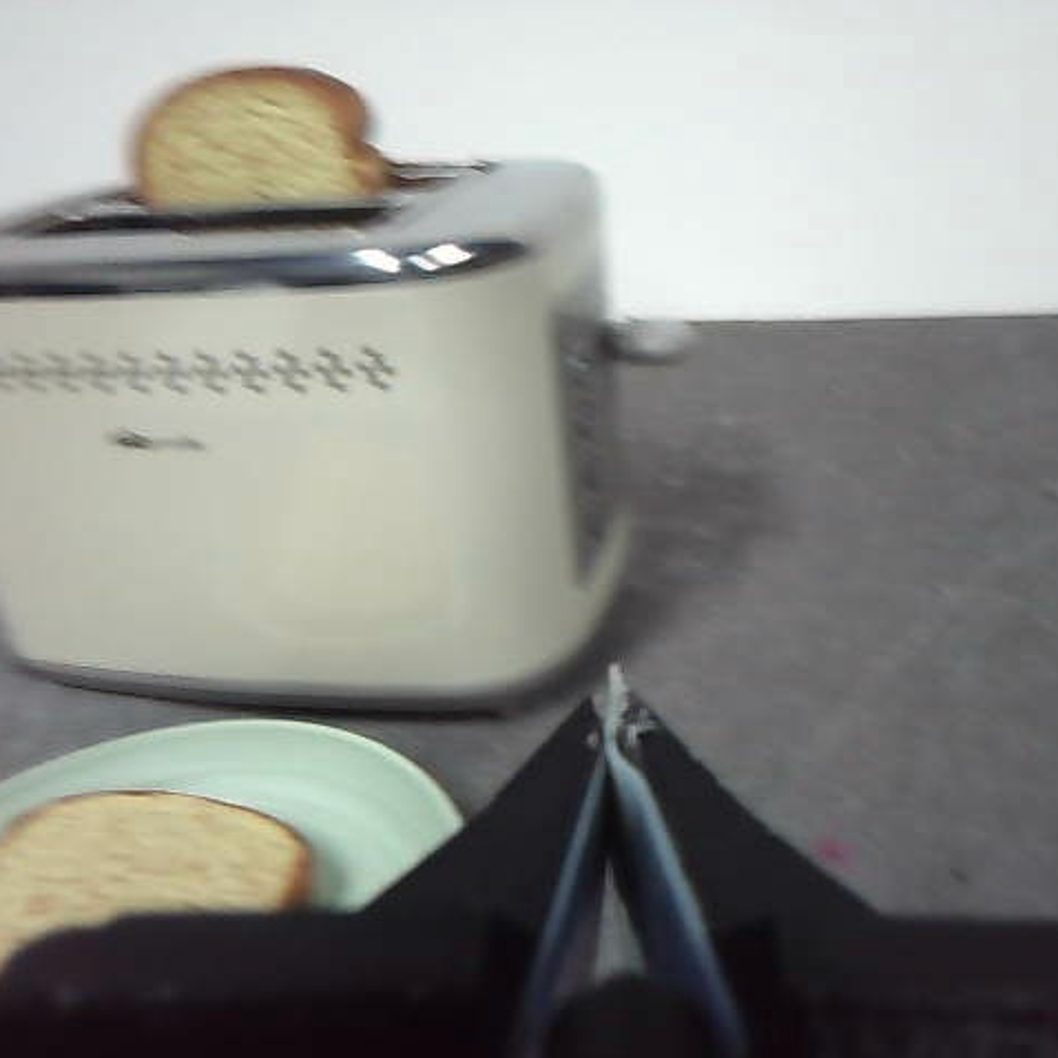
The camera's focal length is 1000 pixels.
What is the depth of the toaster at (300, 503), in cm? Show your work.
Actual size ~ 18.0 cm
Opposite edges: (274, 205), (318, 703)
Size in pixels = sqrt((318 - 274)**2 + (703 - 205)**2) = 500 px
Distance = focal length * actual size / size in pixels = 1000 * 18.0 / 500 = 36.0 cm
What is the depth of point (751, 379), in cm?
66.5
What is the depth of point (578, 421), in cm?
35.8
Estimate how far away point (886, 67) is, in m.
0.67
